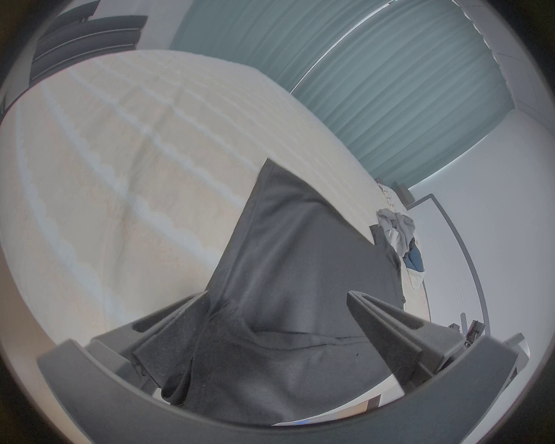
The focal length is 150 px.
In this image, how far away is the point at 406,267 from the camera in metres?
0.635

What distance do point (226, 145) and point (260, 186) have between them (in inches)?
3.36

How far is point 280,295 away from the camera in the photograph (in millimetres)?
146

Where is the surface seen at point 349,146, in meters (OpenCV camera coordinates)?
(0.768, -0.785, 1.378)

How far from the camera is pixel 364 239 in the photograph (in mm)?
358

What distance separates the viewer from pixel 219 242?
0.139 meters

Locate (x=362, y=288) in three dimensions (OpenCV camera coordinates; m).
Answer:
(0.164, 0.128, 0.248)

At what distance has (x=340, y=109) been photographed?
3.772 ft

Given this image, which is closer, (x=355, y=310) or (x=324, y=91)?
(x=355, y=310)

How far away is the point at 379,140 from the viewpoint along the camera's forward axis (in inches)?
48.71

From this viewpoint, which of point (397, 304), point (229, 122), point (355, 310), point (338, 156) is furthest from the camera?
point (338, 156)

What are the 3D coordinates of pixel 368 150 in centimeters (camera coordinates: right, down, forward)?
(98.1, -75.7, 134.2)

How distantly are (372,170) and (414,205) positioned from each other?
61.6 centimetres

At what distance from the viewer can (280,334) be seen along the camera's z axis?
124 millimetres

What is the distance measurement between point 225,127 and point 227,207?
0.164 metres

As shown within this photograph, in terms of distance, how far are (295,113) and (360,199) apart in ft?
1.580

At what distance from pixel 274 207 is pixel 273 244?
0.053 metres

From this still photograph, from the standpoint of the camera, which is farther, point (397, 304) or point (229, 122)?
point (397, 304)

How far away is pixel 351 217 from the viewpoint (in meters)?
0.375

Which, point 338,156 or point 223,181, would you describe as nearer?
point 223,181

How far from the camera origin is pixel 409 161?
1.274m

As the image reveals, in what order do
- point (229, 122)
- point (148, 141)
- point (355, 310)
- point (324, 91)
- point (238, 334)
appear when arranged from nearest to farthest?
point (355, 310), point (238, 334), point (148, 141), point (229, 122), point (324, 91)

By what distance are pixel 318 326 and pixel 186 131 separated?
0.309 meters
